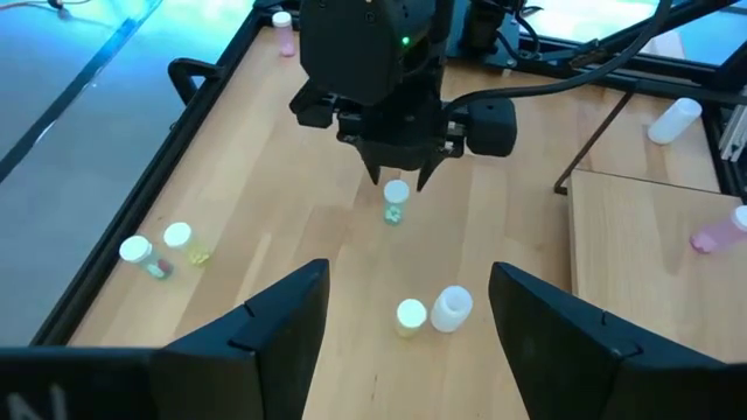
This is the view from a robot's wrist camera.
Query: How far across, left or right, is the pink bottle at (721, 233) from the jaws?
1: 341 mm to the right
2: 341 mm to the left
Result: 1
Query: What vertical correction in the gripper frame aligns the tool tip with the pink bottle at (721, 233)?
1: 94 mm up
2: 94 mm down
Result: 2
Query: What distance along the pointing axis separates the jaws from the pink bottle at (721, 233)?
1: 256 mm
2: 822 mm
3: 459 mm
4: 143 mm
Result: 1
